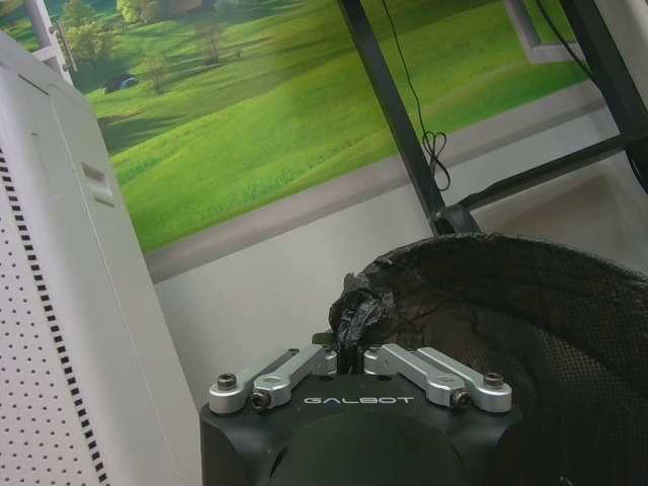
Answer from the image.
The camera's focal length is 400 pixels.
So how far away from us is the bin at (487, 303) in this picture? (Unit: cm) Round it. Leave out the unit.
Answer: 30
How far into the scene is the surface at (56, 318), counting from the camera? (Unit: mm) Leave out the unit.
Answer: 510
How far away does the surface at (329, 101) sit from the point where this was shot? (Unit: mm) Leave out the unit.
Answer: 1054
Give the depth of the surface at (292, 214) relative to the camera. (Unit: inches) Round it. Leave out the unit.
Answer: 41
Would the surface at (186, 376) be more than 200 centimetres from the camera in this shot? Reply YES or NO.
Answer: NO.
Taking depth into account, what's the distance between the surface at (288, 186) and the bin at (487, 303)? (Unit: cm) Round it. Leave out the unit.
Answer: 80
